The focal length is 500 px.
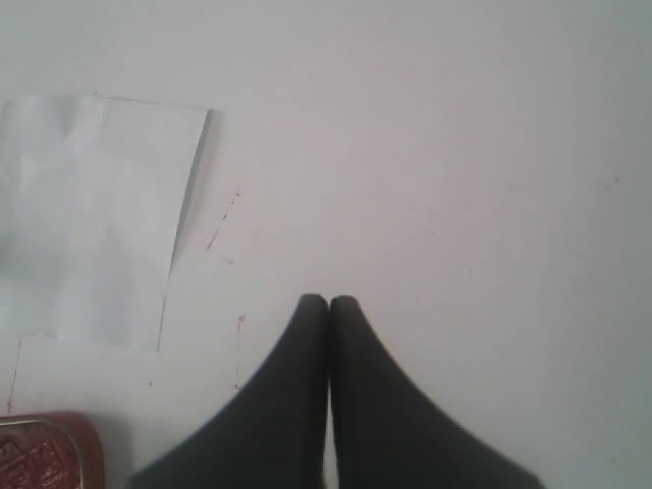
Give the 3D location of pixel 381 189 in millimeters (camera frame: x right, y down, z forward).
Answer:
(35, -21, 305)

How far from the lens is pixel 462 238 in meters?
0.299

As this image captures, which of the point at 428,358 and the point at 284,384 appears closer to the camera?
the point at 284,384

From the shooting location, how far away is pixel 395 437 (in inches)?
2.72

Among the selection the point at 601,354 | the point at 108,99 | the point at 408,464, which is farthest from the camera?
the point at 108,99

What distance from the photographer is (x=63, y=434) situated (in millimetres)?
271

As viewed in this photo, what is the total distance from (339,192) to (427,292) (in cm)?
7.9

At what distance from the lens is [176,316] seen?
0.964ft

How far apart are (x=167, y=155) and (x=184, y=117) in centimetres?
2.5

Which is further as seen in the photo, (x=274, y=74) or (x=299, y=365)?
(x=274, y=74)

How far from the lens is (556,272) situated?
0.294 meters

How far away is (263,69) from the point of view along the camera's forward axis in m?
0.320

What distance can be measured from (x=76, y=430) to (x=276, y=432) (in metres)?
0.254

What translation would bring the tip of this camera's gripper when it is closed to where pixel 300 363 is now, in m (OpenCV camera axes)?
(-0.004, -0.006, -0.028)

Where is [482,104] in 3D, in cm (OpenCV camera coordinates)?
(9.9, -7.4, 31.4)

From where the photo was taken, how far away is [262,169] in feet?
0.995

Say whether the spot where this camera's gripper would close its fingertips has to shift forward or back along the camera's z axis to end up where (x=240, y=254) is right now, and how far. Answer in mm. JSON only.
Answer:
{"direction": "forward", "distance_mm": 176}

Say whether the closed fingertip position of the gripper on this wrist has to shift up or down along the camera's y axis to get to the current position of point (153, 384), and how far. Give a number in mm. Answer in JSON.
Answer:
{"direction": "down", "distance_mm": 60}

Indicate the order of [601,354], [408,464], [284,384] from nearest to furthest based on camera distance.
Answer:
[408,464] < [284,384] < [601,354]

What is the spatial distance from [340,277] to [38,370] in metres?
0.183

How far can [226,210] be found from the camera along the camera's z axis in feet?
0.981

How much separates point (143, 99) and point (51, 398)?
0.605 ft

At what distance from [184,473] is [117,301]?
0.258m

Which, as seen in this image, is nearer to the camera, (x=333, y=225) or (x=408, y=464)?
(x=408, y=464)

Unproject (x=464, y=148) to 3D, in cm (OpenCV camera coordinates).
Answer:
(8.6, -4.7, 30.9)

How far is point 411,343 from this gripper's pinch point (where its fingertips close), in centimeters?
18.1

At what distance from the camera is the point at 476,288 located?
29.4cm
